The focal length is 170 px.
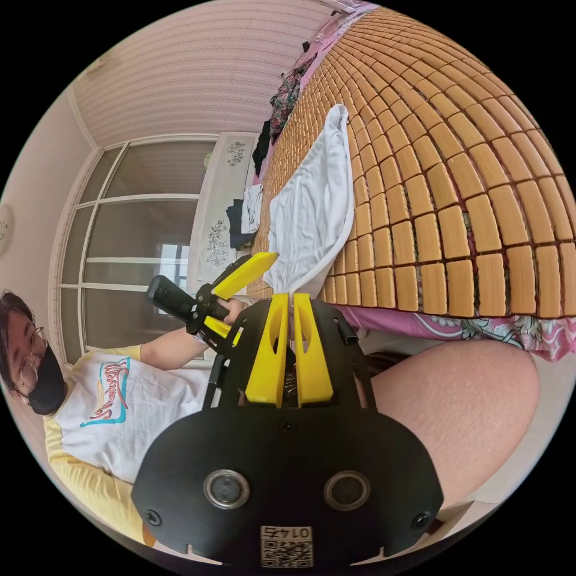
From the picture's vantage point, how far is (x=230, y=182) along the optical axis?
1.319 meters

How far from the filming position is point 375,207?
0.490ft

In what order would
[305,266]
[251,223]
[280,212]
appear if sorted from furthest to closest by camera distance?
[251,223] > [280,212] > [305,266]

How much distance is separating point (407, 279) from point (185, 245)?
1678 millimetres

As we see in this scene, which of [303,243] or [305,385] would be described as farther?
[303,243]

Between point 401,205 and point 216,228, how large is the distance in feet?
4.795

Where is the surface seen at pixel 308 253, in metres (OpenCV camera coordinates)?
(0.036, -0.073, 0.289)

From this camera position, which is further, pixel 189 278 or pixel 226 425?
pixel 189 278

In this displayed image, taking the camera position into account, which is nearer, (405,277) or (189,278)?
(405,277)

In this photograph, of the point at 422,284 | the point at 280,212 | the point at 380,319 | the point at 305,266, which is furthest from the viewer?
the point at 280,212

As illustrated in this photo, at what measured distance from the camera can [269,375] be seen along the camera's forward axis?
2.57 inches

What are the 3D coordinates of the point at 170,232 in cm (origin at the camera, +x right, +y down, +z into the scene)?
(-112.3, -59.6, 132.2)

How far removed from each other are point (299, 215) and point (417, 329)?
0.310 metres

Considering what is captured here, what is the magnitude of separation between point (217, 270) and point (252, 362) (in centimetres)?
138.1

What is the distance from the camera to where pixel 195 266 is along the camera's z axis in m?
1.265

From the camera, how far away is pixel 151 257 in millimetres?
1268

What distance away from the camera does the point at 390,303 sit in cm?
13.7

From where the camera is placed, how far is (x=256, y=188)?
942mm

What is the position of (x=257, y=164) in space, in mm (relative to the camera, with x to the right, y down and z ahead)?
(-277, -1167, 1237)

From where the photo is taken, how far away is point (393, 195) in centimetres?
12.5

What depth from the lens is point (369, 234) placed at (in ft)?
0.525

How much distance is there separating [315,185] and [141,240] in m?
1.811

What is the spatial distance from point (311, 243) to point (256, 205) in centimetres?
83.2
